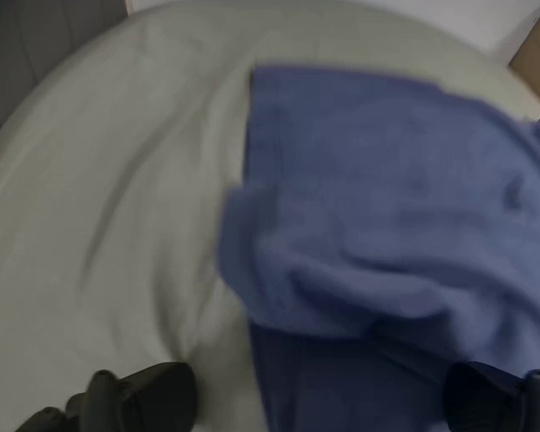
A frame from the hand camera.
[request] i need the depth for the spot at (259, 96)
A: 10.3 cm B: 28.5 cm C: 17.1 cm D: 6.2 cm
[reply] C: 17.1 cm
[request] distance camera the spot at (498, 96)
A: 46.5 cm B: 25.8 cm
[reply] B: 25.8 cm
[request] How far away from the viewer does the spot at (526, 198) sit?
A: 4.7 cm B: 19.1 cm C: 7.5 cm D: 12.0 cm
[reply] D: 12.0 cm
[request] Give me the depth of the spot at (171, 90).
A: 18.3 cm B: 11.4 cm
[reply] A: 18.3 cm
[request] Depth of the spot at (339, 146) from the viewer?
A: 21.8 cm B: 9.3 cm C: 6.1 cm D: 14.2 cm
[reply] D: 14.2 cm
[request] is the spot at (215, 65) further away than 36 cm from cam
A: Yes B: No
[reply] B: No
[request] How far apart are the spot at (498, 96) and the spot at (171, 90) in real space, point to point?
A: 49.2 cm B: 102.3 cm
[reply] A: 49.2 cm
